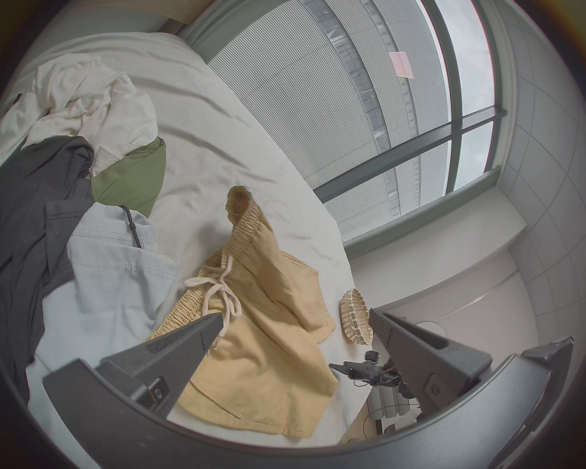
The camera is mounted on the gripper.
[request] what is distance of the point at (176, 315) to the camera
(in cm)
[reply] 14.4 centimeters
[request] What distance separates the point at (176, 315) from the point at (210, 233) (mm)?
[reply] 153 millimeters
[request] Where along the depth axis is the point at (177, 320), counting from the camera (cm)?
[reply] 14.3 centimeters
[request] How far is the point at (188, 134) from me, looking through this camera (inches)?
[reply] 11.1 inches
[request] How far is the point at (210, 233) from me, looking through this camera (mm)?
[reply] 263 millimeters
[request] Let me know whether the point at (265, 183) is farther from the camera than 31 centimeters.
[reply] Yep
